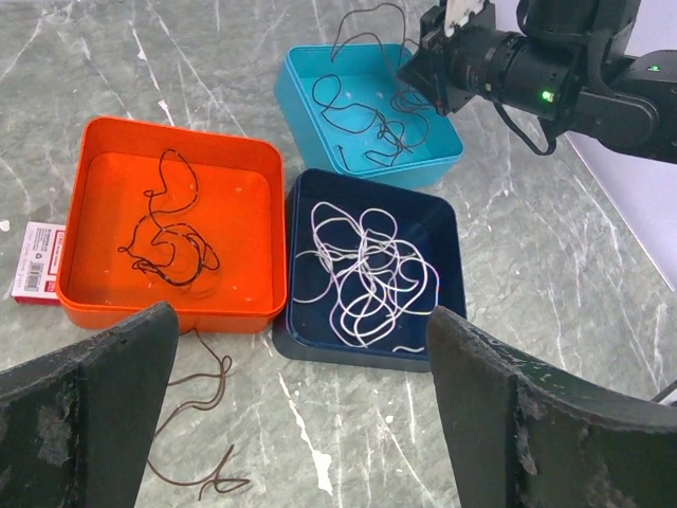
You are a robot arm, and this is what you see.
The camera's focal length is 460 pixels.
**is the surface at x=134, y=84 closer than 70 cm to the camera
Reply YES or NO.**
YES

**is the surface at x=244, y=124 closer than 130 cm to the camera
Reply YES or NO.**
YES

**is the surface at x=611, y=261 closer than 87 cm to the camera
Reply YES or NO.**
YES

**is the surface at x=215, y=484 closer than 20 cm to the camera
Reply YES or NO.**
NO

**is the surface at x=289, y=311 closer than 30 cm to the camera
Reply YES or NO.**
NO

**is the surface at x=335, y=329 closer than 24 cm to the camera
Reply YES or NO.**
NO

